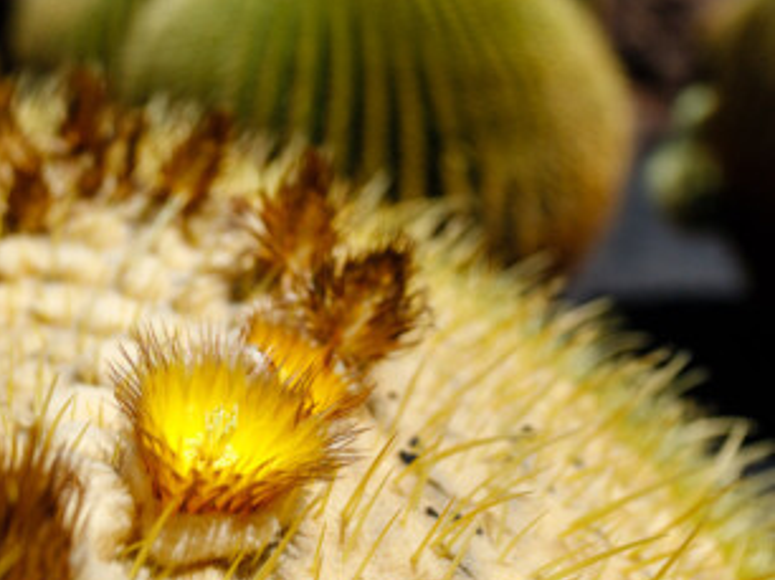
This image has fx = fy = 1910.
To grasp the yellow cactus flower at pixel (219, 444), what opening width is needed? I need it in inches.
2.0 inches
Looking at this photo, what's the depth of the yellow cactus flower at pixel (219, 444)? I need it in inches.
16.0 inches
